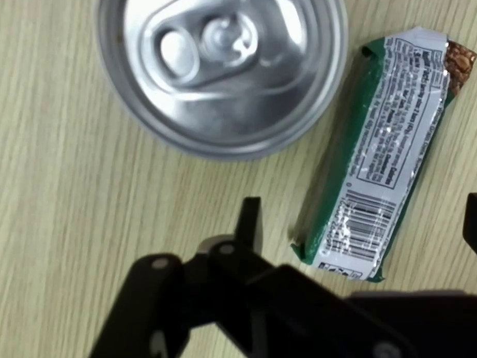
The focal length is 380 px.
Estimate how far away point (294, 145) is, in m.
0.194
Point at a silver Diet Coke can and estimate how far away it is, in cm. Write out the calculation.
Position in the image: (228, 110)
Opposite edges: (107, 72), (342, 72)
Span in the image = 342 - 107 = 235 px
Real span: about 5.2 cm
Depth = focal length * real span / span in the image = 380 * 5.2 / 235 = 8.4 cm
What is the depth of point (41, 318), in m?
0.208
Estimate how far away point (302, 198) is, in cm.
20.0
